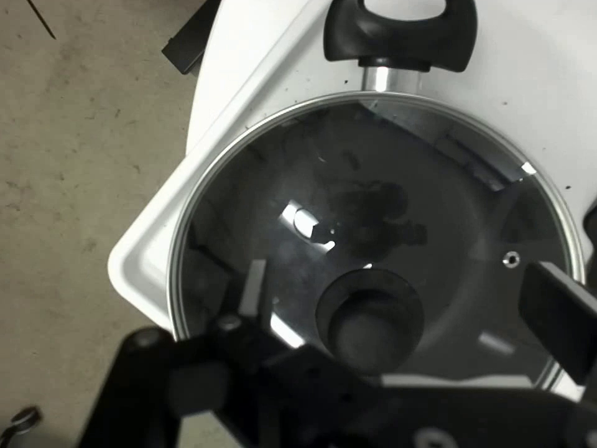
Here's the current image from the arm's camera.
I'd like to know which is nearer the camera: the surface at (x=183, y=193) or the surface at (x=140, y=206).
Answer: The surface at (x=183, y=193).
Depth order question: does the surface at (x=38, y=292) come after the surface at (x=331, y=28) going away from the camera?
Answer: Yes.
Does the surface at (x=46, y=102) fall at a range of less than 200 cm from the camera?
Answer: Yes.
